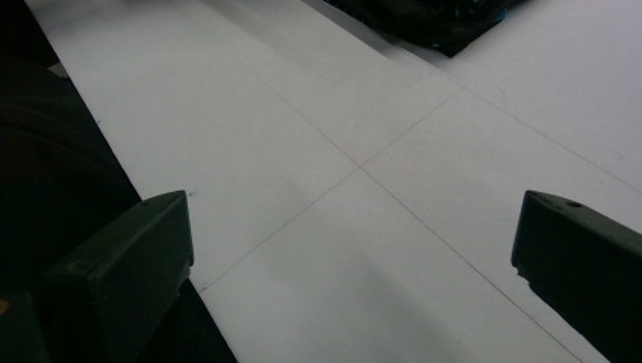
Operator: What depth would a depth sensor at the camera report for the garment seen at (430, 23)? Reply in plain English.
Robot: In camera coordinates, the garment seen at (430, 23) has a depth of 9.0 inches.
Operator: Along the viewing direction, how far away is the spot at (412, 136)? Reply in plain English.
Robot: The picture puts the spot at (412, 136) at a depth of 7.9 inches.
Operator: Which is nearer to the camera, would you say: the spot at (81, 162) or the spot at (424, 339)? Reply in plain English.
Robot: Comparing how far the spot at (81, 162) and the spot at (424, 339) are from the camera, the nearer is the spot at (424, 339).
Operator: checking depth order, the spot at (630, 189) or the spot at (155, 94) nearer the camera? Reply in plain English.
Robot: Depth-wise, of the spot at (630, 189) and the spot at (155, 94), the nearer is the spot at (630, 189).
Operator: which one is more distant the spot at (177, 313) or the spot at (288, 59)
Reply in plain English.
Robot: Depth comparison of the spot at (177, 313) and the spot at (288, 59): the farther is the spot at (288, 59).
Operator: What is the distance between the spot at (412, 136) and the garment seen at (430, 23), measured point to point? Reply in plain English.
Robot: The real-world distance between the spot at (412, 136) and the garment seen at (430, 23) is approximately 3.6 inches.
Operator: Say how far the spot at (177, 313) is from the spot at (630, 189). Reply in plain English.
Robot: Between the spot at (177, 313) and the spot at (630, 189), the distance is 9.3 inches.
